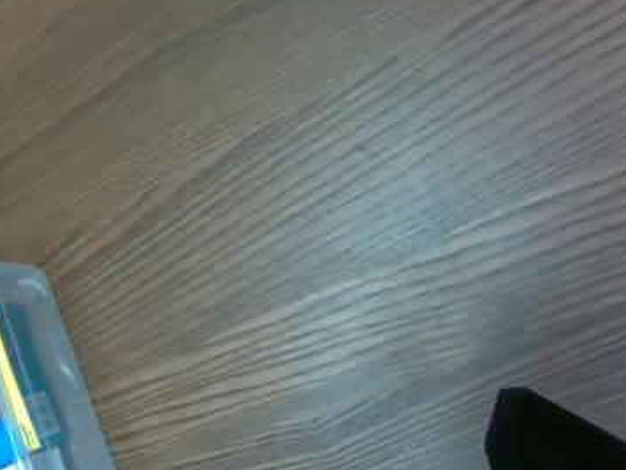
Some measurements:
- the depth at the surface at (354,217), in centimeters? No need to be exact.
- Roughly 38 centimeters.
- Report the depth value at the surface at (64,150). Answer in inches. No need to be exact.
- About 17 inches from the camera.
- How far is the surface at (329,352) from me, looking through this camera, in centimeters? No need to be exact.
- I'd say 38 centimeters.
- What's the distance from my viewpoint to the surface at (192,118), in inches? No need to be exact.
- I'd estimate 16 inches.
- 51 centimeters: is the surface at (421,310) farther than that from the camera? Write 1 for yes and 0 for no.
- 0
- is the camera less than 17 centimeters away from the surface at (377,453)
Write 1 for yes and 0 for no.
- 0
